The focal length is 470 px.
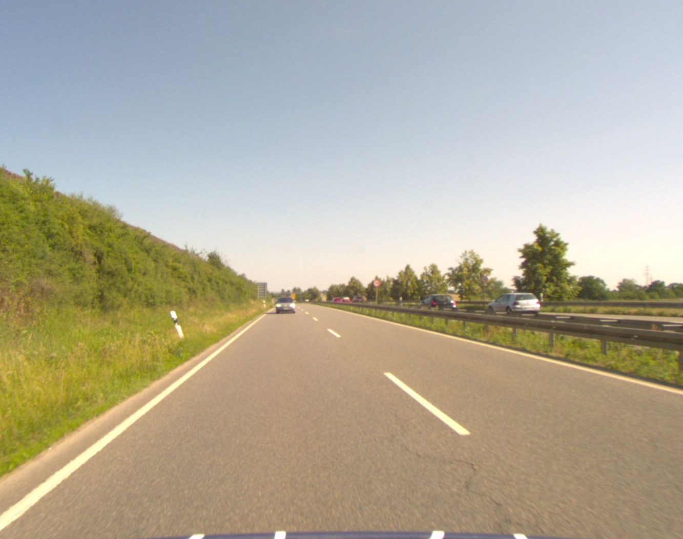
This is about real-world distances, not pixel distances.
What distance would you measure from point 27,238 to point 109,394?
322 inches

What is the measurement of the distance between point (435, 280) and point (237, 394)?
65237mm

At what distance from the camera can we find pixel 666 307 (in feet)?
88.7

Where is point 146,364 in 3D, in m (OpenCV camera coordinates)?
(-3.88, 1.88, 8.67)

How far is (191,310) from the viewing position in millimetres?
30632

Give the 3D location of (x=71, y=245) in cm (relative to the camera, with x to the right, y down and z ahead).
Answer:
(-970, -87, 1567)

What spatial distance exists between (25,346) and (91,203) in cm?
1674

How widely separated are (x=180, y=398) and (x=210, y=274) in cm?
3762

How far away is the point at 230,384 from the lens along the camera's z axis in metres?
8.49

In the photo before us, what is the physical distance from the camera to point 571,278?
43256mm

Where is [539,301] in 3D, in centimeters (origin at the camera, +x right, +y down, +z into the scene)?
(1063, 187, 2729)

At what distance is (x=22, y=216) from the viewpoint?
531 inches

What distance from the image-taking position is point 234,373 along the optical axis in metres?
9.69

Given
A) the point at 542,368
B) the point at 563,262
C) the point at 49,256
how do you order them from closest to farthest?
1. the point at 542,368
2. the point at 49,256
3. the point at 563,262

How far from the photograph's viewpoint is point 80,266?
16.2m

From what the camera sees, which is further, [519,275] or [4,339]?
[519,275]

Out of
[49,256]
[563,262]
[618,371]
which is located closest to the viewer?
[618,371]

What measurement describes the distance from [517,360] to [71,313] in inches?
506

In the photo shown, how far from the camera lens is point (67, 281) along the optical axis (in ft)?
46.9

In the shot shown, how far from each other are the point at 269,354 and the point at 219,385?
451 cm

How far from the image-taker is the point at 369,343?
1501 centimetres

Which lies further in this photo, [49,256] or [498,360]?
[49,256]

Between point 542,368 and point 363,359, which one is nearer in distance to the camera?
point 542,368
